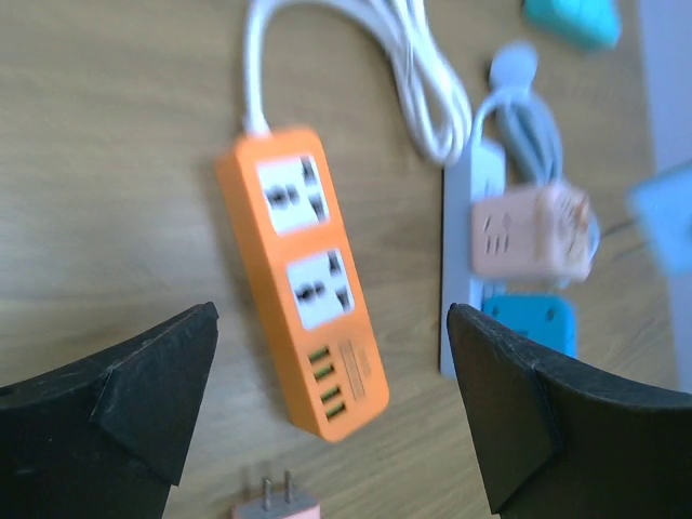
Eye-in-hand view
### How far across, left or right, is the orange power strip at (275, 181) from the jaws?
Centering the tool tip on the orange power strip at (275, 181) calls for a sideways translation of 3.0cm left.

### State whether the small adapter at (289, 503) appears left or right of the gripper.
Relative to the end effector, the small adapter at (289, 503) falls on the left.

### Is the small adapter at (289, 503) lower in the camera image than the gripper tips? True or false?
True.

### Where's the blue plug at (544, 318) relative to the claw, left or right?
To bring the tool in line with the blue plug at (544, 318), nudge it right.

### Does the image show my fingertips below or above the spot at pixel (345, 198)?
The fingertips appear below the spot at pixel (345, 198) in the image.

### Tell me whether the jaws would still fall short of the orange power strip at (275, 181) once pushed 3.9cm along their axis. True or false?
True.

